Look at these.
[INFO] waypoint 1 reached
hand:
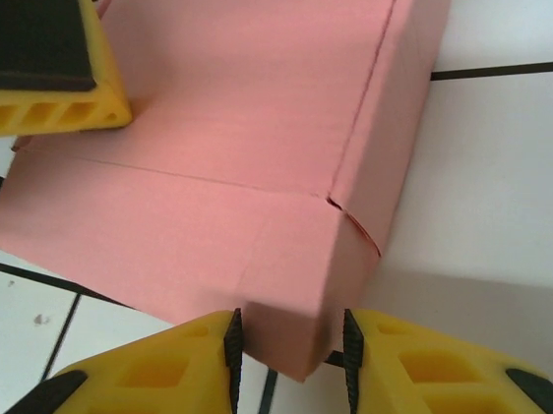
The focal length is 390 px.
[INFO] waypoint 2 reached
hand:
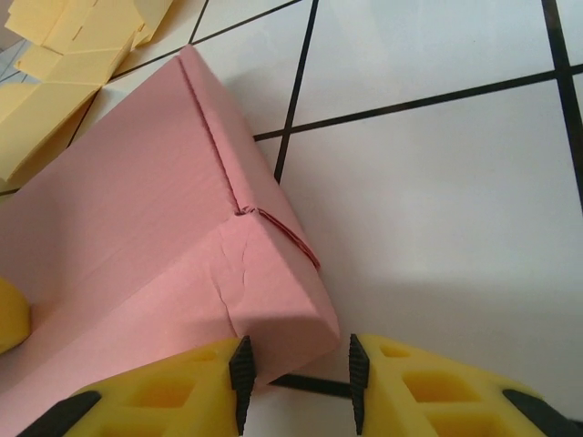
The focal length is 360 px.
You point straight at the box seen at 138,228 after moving 5 cm to the left and 2 cm up.
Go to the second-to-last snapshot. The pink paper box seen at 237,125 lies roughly 6 cm from the fingertips.
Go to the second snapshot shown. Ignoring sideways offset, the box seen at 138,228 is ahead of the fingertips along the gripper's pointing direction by 3 cm.
